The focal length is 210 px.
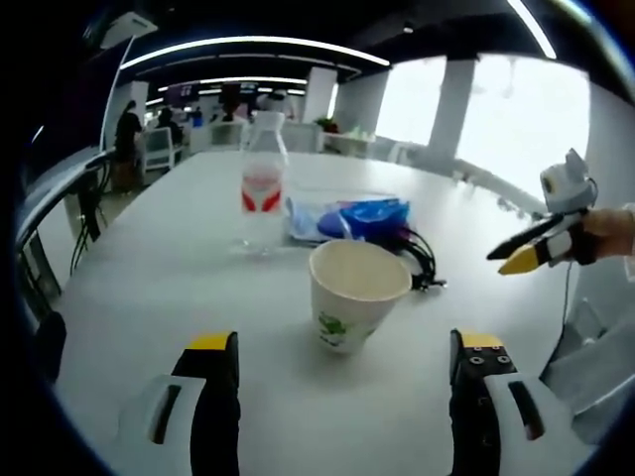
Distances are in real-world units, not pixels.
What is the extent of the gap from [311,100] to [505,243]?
5.852m

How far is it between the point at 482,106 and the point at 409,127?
1547 mm

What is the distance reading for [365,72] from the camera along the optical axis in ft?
13.342

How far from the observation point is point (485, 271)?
1.088 feet

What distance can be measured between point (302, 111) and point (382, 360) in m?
6.008

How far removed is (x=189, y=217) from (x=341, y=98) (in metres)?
6.789

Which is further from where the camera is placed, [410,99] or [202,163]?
[410,99]

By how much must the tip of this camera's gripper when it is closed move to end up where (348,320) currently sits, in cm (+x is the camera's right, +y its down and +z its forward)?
(1.0, 0.1, 1.1)

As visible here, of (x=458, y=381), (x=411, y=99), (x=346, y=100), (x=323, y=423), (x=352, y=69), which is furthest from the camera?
(x=346, y=100)

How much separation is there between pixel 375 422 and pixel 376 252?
0.465 feet

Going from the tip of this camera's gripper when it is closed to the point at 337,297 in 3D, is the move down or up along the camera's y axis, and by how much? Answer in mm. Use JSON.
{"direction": "up", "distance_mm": 18}

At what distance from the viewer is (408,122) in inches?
126.52

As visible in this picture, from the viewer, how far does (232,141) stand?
197.4cm

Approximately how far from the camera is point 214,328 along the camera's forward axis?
6.34 inches

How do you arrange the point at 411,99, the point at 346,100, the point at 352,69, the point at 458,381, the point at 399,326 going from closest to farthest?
the point at 458,381, the point at 399,326, the point at 411,99, the point at 352,69, the point at 346,100

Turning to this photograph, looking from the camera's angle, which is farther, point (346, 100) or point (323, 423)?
point (346, 100)

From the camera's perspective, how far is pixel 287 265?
0.856ft

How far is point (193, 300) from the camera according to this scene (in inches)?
7.06

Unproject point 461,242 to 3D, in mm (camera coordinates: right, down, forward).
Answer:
(279, -4, 418)

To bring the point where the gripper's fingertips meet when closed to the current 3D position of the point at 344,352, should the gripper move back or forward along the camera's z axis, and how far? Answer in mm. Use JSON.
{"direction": "forward", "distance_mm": 40}

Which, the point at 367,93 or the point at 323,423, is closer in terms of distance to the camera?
the point at 323,423

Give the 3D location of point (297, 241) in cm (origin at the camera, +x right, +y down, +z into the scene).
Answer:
(-6.1, -0.4, 30.9)

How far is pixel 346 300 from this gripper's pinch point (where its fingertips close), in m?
0.018

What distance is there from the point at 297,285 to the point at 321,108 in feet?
19.274

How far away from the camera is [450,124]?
2.391 meters

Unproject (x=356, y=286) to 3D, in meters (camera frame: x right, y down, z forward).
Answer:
(0.017, 0.038, 0.188)

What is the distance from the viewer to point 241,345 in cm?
15.5
